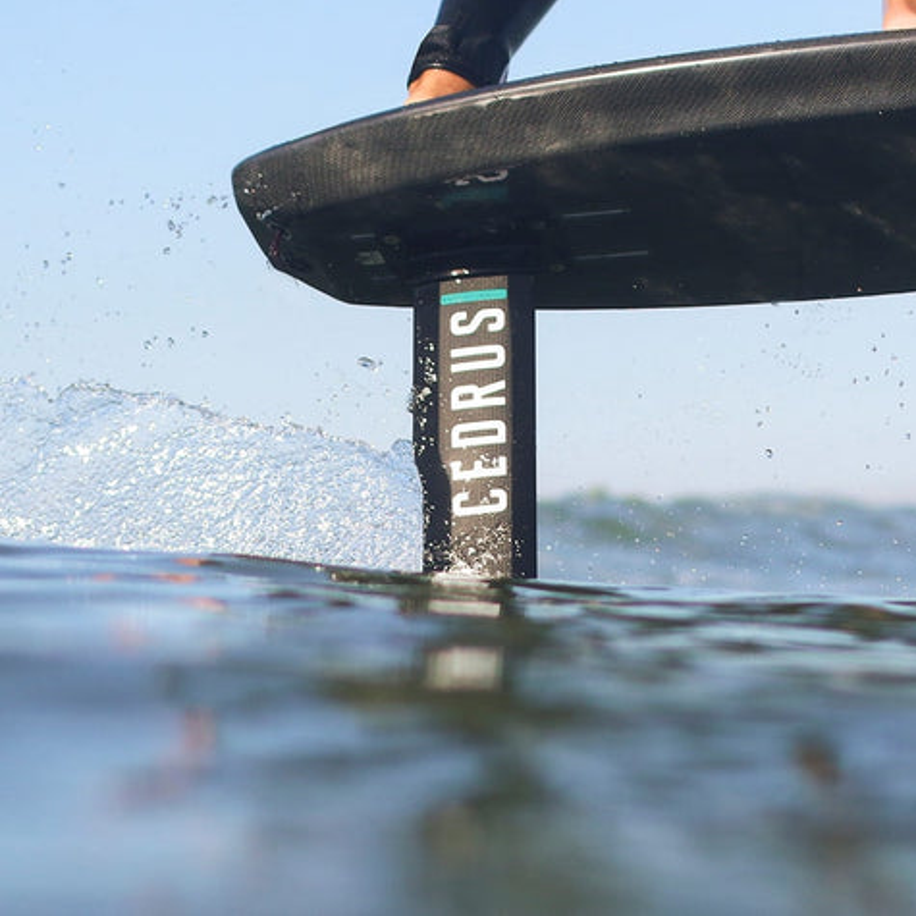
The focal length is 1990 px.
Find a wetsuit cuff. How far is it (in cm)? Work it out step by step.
Pixel: (461, 56)
Opposite edges: (419, 49), (508, 64)
Size in pixels = √((508 - 419)² + (64 - 49)²) = 90 px
Physical size ≈ 9.5 cm
Depth = focal length × physical size / size in pixels = 1990 × 9.5 / 90 = 210.1 cm
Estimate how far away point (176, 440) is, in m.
2.083
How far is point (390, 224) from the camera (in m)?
2.066
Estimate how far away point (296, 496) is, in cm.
207.0
